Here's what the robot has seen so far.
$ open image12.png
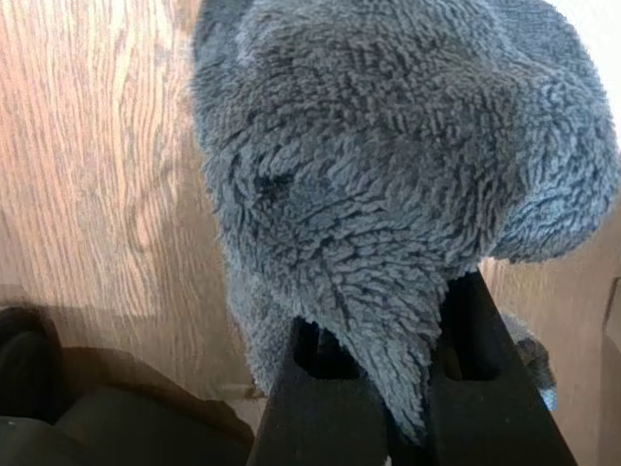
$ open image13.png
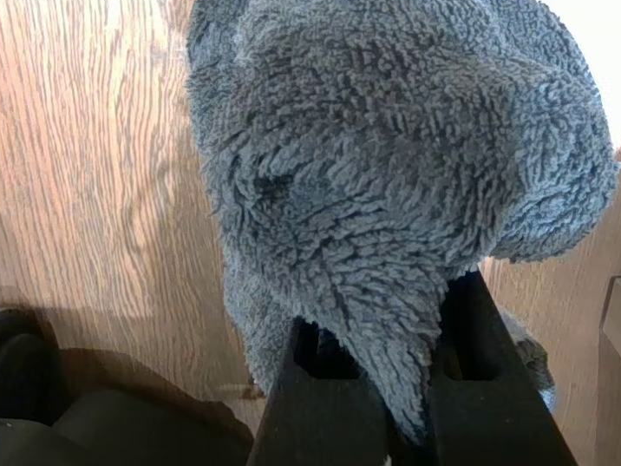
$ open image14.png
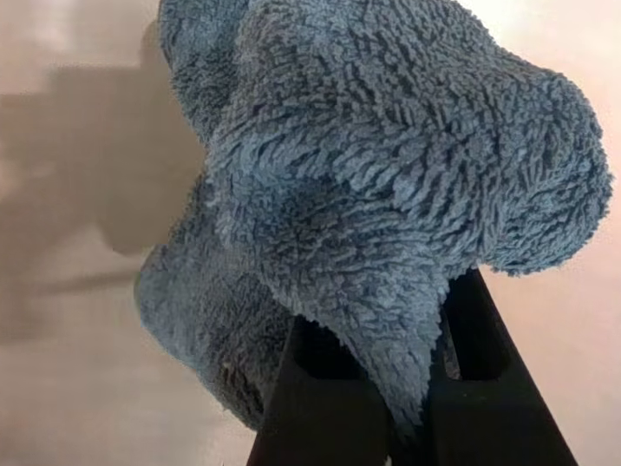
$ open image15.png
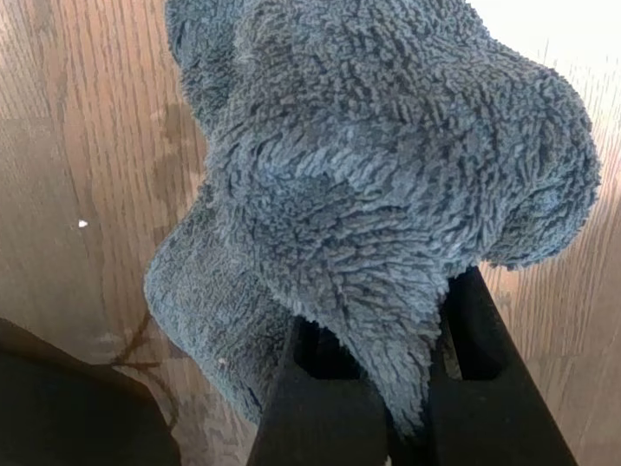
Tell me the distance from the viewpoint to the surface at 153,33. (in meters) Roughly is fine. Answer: 0.42 m
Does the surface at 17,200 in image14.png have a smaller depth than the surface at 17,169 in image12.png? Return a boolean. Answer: True
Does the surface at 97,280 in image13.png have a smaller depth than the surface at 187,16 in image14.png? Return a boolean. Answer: False
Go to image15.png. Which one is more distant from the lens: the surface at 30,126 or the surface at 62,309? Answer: The surface at 62,309
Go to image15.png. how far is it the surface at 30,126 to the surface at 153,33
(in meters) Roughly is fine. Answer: 0.12 m
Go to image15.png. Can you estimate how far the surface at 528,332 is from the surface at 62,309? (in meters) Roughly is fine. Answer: 0.48 m
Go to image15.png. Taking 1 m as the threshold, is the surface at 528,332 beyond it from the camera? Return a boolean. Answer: False
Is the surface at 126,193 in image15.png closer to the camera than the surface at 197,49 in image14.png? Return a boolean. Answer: False
